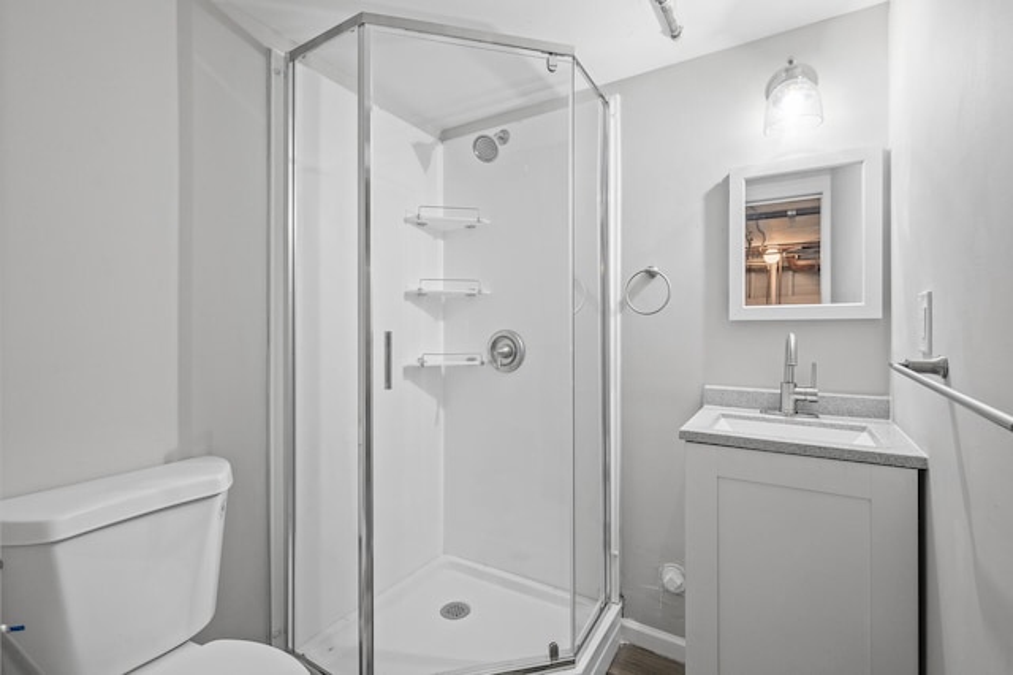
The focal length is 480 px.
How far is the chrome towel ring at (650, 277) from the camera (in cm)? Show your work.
Endpoints: (646, 266), (646, 316)
True size ≈ 19.8 cm
Apparent size = 316 - 266 = 50 px
Depth = focal length · true size / apparent size = 480 · 19.8 / 50 = 190.1 cm
